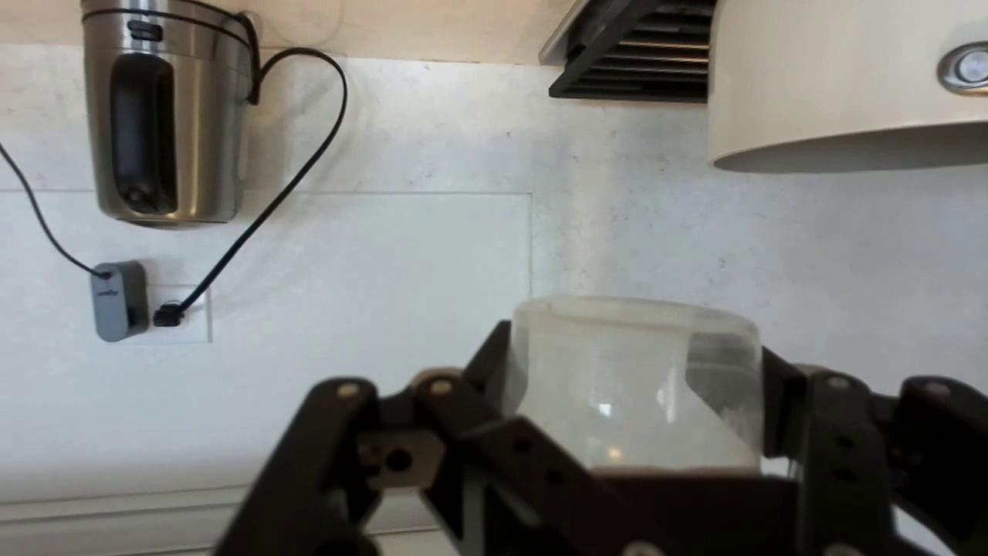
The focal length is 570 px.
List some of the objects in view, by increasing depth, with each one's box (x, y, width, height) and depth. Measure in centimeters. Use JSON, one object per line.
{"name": "stainless steel kettle", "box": [82, 0, 175, 228], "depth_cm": 48.2}
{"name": "black slatted rack", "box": [550, 0, 166, 103], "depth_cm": 49.9}
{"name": "gray power adapter", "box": [90, 261, 60, 81], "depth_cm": 59.5}
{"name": "white wall outlet", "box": [117, 285, 94, 60], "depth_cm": 67.1}

